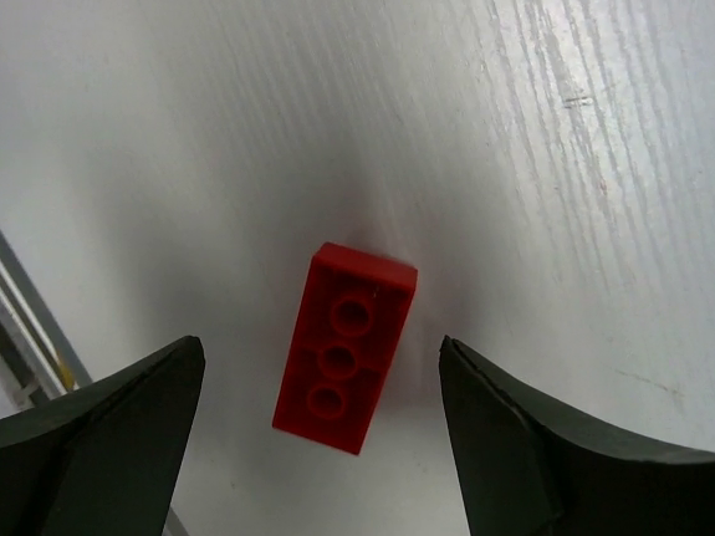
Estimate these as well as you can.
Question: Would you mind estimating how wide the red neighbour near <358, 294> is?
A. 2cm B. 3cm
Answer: B

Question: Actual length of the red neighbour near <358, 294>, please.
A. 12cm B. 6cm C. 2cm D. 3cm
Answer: B

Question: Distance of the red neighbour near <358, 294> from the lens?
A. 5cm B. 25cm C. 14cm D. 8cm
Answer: C

